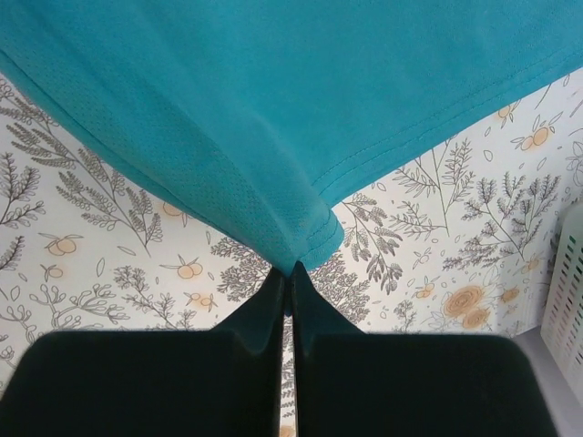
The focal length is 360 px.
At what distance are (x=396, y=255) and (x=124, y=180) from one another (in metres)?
0.188

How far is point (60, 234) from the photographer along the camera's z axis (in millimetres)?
184

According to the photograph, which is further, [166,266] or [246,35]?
[166,266]

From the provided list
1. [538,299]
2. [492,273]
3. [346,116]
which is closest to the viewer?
[346,116]

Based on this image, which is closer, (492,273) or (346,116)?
(346,116)

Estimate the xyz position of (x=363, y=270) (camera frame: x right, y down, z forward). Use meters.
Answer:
(0.052, 0.035, 0.263)

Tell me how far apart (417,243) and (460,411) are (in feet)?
0.806

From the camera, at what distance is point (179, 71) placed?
151 mm

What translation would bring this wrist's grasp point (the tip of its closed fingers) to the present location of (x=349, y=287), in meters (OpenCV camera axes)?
(0.045, 0.030, 0.120)

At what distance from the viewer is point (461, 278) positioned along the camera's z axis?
0.990ft

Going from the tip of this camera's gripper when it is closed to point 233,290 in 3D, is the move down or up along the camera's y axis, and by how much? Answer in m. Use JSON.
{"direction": "down", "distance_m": 0.027}

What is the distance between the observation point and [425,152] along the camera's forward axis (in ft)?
0.709

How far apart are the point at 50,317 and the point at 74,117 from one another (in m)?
0.133

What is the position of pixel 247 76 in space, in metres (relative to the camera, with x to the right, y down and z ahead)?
(-0.020, -0.066, 0.161)

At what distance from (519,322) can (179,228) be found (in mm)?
368

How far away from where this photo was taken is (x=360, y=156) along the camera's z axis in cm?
20.1

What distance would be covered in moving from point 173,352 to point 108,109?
0.141 meters

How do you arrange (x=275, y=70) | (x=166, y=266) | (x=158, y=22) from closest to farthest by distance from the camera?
1. (x=158, y=22)
2. (x=275, y=70)
3. (x=166, y=266)

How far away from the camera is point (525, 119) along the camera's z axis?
223mm

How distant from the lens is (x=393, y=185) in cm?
22.4

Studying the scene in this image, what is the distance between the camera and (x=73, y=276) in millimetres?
201

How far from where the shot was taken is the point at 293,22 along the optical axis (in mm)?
154

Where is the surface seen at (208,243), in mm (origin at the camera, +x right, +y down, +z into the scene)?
(-50, 12, 212)

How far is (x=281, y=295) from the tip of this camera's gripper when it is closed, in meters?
0.045

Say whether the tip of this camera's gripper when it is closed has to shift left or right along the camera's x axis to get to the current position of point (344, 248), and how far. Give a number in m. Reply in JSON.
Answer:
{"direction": "right", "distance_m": 0.037}

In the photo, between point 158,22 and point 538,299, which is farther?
point 538,299

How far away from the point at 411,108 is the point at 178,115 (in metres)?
0.121
